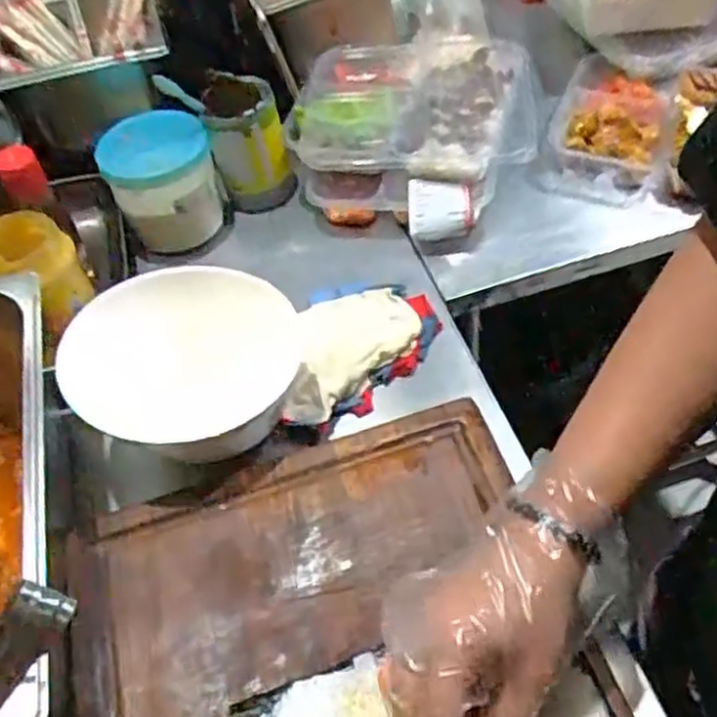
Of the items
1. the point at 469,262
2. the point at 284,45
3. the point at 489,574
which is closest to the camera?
the point at 489,574

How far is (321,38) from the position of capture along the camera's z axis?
86.1 centimetres

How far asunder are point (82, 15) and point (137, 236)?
0.844 ft

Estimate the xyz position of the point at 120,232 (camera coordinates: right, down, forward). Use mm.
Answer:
(-236, -125, 737)

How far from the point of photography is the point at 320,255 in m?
0.741

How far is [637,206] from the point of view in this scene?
2.371ft

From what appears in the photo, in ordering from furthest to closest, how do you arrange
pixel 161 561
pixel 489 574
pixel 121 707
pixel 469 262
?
pixel 469 262 → pixel 161 561 → pixel 121 707 → pixel 489 574

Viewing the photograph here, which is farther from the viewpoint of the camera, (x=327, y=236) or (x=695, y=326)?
(x=327, y=236)

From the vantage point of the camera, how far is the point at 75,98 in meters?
0.711

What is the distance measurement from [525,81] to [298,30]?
26.2 cm

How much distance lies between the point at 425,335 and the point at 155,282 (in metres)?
0.230

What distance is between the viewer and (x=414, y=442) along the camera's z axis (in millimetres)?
539

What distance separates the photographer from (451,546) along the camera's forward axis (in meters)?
0.492

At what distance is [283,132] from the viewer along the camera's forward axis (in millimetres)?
730

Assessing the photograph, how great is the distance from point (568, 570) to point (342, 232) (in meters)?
0.443

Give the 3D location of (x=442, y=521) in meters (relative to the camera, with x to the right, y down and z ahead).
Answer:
(0.056, 0.108, 0.501)

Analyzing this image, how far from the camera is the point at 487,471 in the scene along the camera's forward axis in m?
0.513

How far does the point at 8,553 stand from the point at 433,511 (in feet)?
1.049

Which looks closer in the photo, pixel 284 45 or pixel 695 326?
pixel 695 326

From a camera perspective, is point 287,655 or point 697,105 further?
point 697,105

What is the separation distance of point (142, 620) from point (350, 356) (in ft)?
0.820

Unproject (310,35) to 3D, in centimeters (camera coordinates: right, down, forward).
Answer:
(-5.6, -37.2, 84.8)

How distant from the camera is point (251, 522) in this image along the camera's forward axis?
51.1 centimetres
